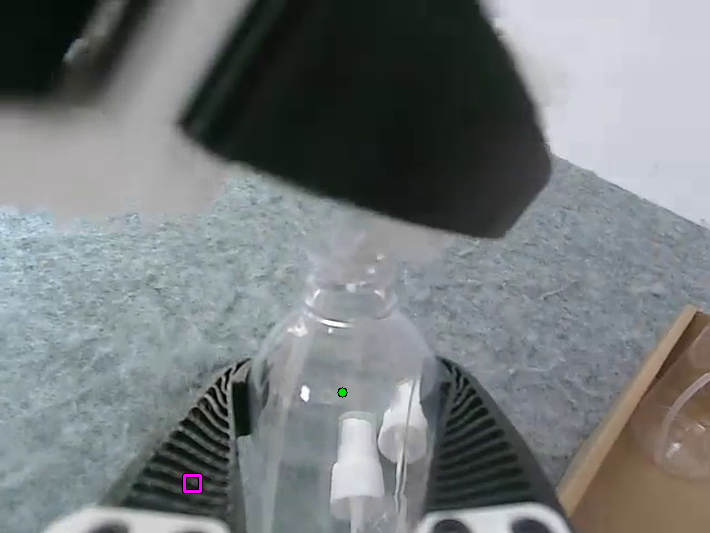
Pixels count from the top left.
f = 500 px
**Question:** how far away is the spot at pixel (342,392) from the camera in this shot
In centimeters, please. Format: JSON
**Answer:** {"estimate_cm": 12.9}

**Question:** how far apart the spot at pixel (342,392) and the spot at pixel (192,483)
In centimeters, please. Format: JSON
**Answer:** {"estimate_cm": 5.4}

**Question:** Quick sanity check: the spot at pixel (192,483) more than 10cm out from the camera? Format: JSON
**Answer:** {"estimate": false}

